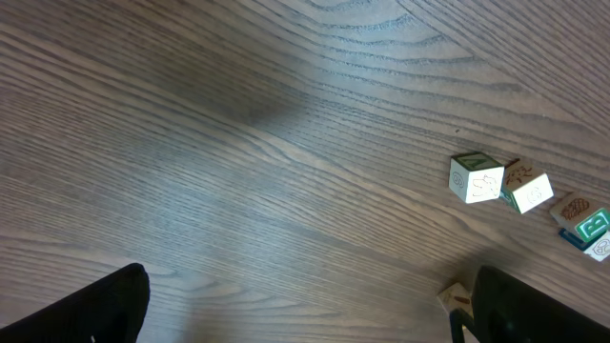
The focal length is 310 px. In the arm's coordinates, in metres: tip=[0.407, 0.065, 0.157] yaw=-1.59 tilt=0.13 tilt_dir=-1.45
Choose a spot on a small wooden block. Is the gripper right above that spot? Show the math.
Small wooden block: at (579, 213)
Spot straight below the gripper: (279, 127)
Offset right in the image: about 0.278 m
Offset up in the image: about -0.084 m
Image right, in the arm's axes = (cos(yaw), sin(yaw)) = (cos(-1.59), sin(-1.59)) = (-0.019, -1.000)
Image up, in the arm's axes = (-sin(yaw), cos(yaw)) = (1.000, -0.019)
Move = offset right * image right + offset up * image up = 0.278 * (-0.019, -1.000) + (-0.084) * (1.000, -0.019) = (-0.089, -0.276) m
Goal = tip + move = (0.407, 0.065) + (-0.089, -0.276) = (0.318, -0.211) m
Distance to move = sqrt((-0.089)^2 + (-0.276)^2) = 0.290 m
Lined up (within 0.02 m)? 0.290 >= 0.02, so no
